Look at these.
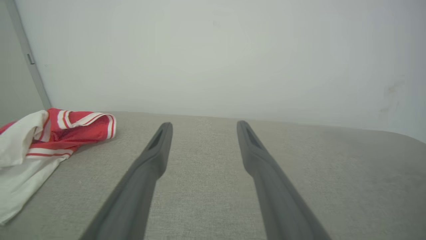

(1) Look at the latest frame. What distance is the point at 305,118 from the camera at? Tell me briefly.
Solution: Around 0.661 metres.
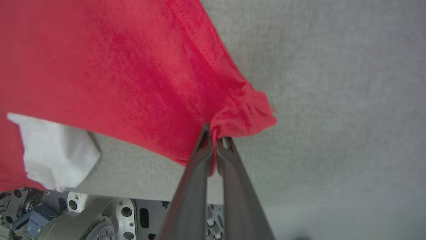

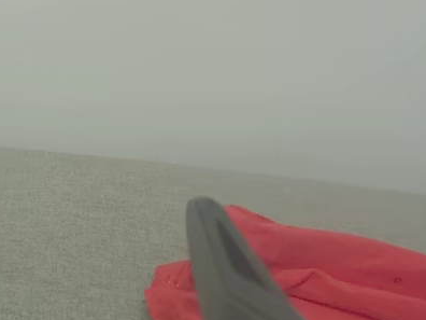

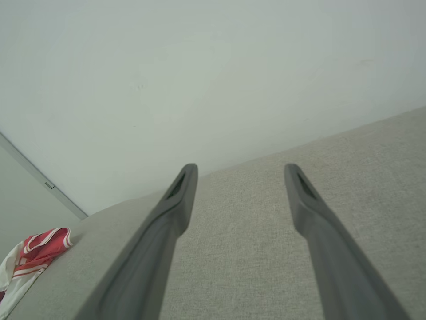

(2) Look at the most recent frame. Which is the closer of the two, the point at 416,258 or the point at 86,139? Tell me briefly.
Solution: Pretty sure it's the point at 416,258.
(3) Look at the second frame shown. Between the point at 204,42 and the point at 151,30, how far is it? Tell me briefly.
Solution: About 0.035 metres, straight-line.
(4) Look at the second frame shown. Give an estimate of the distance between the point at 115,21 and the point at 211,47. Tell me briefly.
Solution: My estimate is 0.065 metres.
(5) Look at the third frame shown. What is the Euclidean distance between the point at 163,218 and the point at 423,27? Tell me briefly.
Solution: Just about 0.419 metres.
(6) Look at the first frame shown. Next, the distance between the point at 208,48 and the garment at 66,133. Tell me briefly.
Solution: They're about 0.446 metres apart.
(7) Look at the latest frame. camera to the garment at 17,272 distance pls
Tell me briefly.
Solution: Around 0.499 metres.
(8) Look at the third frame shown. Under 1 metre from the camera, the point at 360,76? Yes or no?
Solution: yes
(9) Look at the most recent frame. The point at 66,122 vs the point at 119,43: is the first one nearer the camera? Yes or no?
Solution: no
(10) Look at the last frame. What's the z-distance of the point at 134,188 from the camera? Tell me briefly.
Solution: The depth is 0.860 metres.
